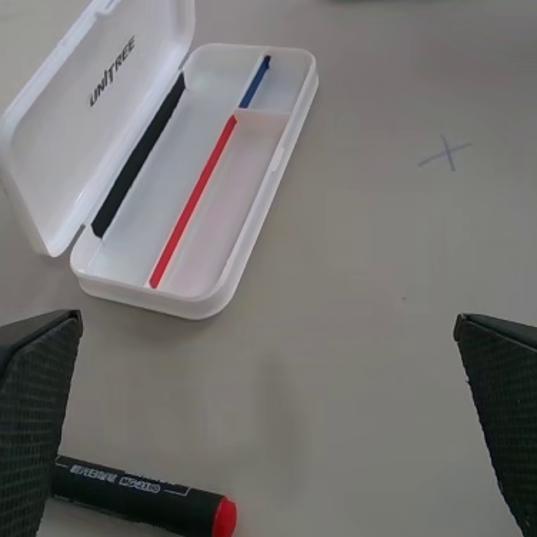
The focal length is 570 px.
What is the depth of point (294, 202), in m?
0.29
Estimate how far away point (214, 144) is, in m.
0.31
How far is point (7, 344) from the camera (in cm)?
7.7
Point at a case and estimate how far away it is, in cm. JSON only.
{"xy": [130, 149], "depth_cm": 29.2}
